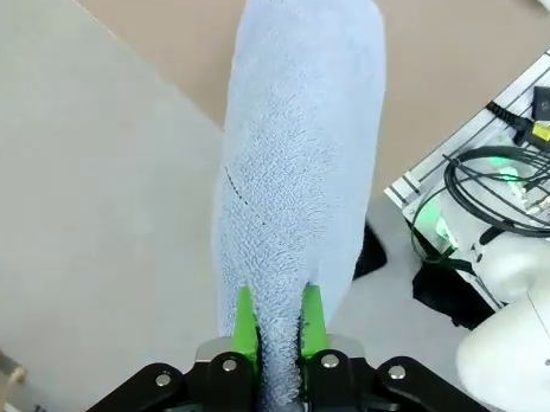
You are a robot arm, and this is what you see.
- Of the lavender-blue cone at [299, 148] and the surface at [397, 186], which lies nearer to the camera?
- the lavender-blue cone at [299, 148]
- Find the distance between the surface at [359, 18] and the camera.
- approx. 7.1 inches
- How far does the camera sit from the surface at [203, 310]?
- approx. 77.2 inches
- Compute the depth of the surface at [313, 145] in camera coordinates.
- approx. 6.3 inches
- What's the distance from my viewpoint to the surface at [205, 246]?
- approx. 69.5 inches
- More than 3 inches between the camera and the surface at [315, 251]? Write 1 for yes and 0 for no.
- 1
